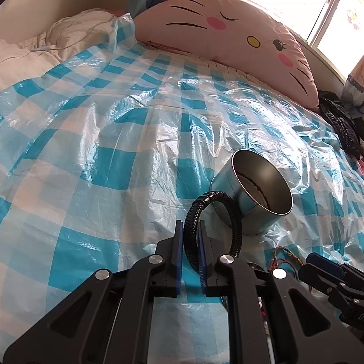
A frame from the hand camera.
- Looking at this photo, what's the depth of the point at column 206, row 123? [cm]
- Approximately 29.8 centimetres.
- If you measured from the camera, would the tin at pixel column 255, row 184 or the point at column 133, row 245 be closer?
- The point at column 133, row 245.
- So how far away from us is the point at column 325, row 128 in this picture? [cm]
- Approximately 62.8 centimetres.
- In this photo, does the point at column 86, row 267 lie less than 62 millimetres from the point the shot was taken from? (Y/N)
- N.
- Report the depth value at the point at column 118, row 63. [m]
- Approximately 0.396 metres.
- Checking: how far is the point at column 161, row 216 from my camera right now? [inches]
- Approximately 6.2 inches.
